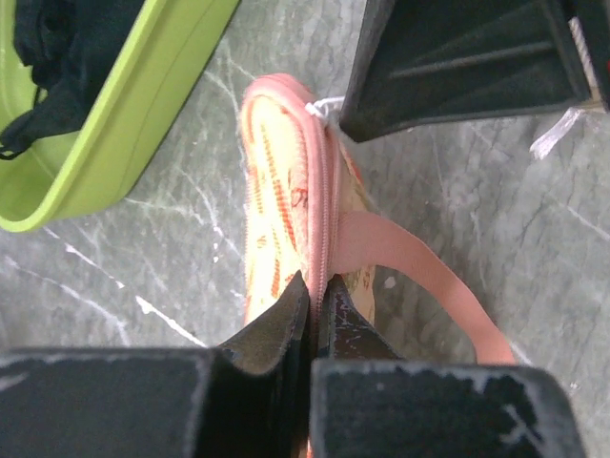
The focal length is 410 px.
Question: If I'm looking through this camera, how far away is the spot at pixel <521, 220>?
A) 416 mm
B) 783 mm
C) 1475 mm
D) 221 mm
Answer: D) 221 mm

Question: If I'm looking through this camera, how far away is the spot at pixel <216, 289>?
A) 333 mm
B) 216 mm
Answer: A) 333 mm

Question: If I'm looking through this camera, how far away is the spot at pixel <443, 197>?
A) 135 mm
B) 438 mm
C) 790 mm
D) 243 mm
Answer: D) 243 mm

Question: If I'm looking through this camera, how far away is the spot at pixel <378, 314>?
A) 419 mm
B) 263 mm
Answer: B) 263 mm

Question: If I'm looking through this camera, how far away is the spot at pixel <233, 233>?
A) 161 mm
B) 658 mm
C) 326 mm
Answer: C) 326 mm

